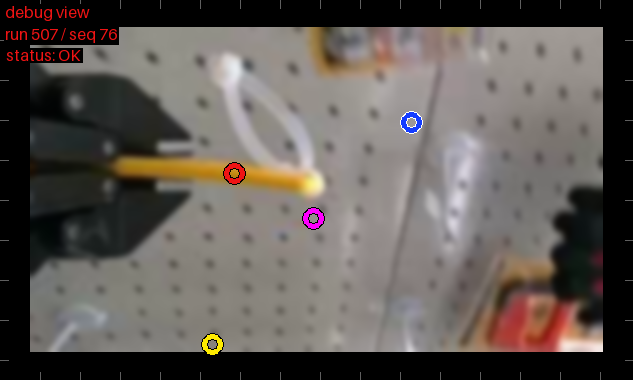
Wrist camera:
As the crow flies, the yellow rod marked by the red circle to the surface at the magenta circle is 10 in.
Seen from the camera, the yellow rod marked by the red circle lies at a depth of 5 in.
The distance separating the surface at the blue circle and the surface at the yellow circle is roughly 11 in.
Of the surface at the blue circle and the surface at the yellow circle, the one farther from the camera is the surface at the yellow circle.
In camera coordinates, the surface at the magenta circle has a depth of 15 in.
